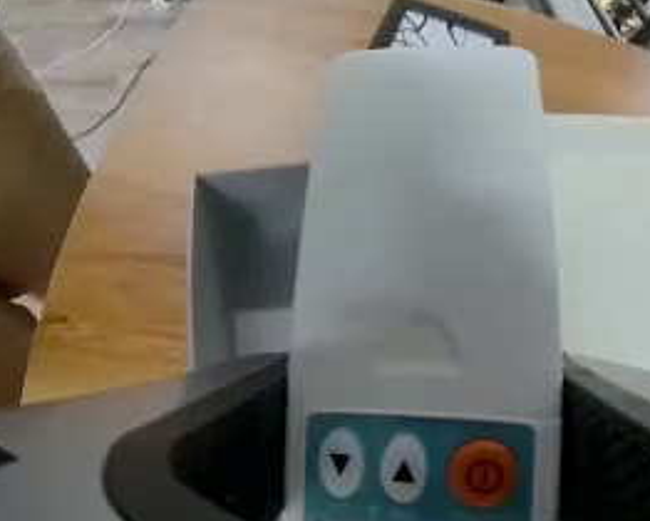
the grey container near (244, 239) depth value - 19.7cm.
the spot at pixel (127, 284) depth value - 20.8cm.
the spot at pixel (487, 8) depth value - 27.8cm.
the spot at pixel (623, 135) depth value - 14.4cm.
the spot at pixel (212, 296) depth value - 17.3cm.
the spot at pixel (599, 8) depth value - 116.0cm.
